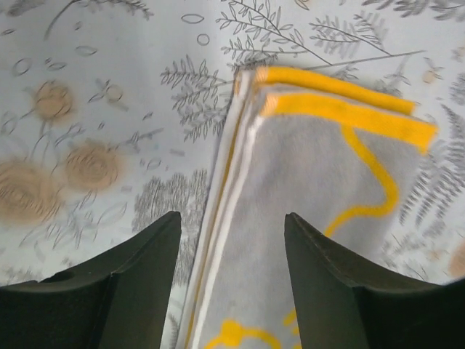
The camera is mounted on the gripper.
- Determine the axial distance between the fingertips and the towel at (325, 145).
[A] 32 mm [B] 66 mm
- B
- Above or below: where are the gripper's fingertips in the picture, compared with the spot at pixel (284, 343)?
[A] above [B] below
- A
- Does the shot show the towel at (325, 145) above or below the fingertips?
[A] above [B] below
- A
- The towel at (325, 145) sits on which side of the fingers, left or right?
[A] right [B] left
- A
